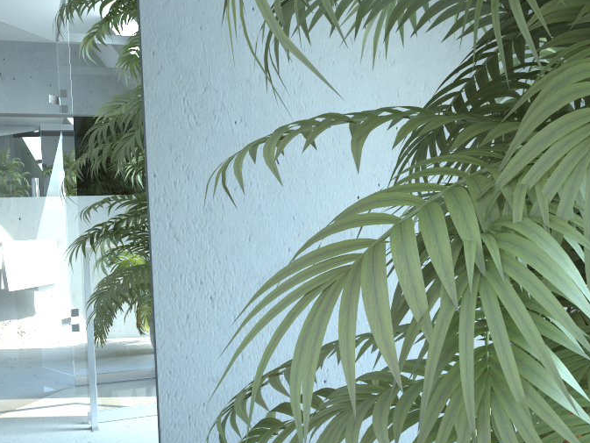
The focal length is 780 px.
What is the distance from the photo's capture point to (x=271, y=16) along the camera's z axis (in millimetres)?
476

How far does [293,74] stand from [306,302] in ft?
4.36

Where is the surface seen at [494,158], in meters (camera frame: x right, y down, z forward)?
(0.25, -0.08, 0.98)

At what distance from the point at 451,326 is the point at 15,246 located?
126 cm

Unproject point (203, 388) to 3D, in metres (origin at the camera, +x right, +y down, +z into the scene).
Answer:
(-0.20, 0.37, 1.71)

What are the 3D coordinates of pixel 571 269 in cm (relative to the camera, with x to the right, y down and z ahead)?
(18, 3, 50)

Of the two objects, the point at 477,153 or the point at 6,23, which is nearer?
the point at 477,153

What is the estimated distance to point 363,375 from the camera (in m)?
0.72

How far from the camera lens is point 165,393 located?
5.53ft

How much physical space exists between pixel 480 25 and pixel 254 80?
2.77 feet

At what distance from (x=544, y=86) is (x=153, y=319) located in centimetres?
125

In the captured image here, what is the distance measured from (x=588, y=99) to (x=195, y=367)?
3.56 ft

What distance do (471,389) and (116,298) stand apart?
1.30m

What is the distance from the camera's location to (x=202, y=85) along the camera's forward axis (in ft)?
5.65

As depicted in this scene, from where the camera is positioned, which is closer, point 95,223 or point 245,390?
point 245,390

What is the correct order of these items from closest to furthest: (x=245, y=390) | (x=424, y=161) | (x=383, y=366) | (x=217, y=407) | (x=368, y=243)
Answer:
(x=368, y=243) → (x=424, y=161) → (x=245, y=390) → (x=217, y=407) → (x=383, y=366)

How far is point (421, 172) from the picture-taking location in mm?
622

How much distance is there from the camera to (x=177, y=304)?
1698 mm

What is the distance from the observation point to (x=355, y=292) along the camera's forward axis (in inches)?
19.7

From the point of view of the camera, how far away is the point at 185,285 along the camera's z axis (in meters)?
1.70

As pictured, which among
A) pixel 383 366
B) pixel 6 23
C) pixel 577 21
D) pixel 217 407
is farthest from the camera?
pixel 383 366

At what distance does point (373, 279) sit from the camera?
0.50 meters

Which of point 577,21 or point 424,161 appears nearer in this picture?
point 424,161
